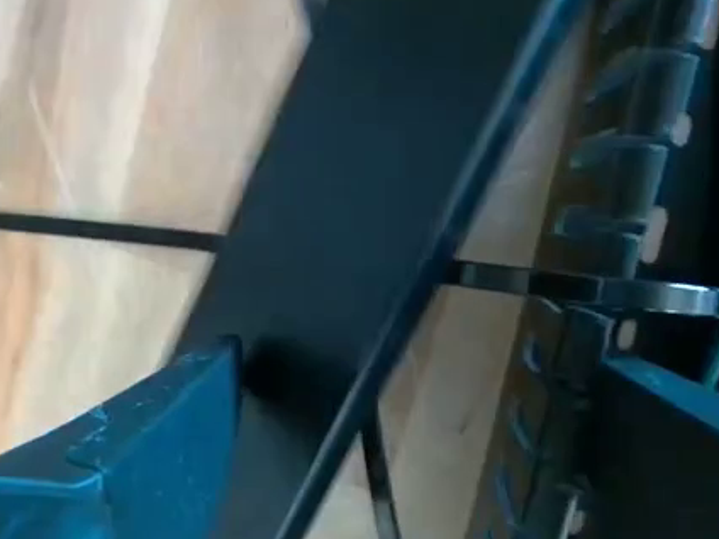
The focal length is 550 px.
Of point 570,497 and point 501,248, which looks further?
point 501,248

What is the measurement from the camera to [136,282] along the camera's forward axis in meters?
0.143

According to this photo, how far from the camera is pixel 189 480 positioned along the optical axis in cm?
7.7

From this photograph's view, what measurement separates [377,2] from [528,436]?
90 mm

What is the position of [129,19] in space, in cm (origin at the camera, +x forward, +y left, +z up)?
(13.6, 5.8, 6.3)

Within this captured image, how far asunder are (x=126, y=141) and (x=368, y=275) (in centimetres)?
8.0

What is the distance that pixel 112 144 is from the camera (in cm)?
14.0

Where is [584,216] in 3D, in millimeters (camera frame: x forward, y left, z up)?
(103, -42, 10)

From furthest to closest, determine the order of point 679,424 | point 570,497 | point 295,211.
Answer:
point 295,211 → point 570,497 → point 679,424

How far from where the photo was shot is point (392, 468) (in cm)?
14.3

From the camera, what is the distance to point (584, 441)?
0.303ft

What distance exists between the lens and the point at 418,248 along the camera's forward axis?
0.095 metres

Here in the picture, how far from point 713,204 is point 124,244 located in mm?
144

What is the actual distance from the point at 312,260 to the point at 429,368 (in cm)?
4.7

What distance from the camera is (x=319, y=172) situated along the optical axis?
4.51 inches

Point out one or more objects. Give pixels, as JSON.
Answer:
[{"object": "black zip tie", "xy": [657, 297]}]

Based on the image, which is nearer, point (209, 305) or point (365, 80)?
point (365, 80)

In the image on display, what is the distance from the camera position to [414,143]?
100 millimetres
